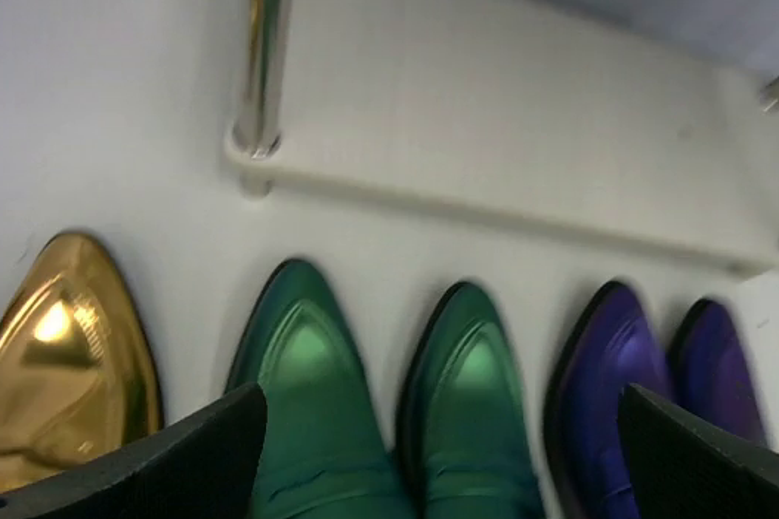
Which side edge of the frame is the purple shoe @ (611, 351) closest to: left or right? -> right
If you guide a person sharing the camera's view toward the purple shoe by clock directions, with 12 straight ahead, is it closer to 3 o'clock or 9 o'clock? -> 3 o'clock
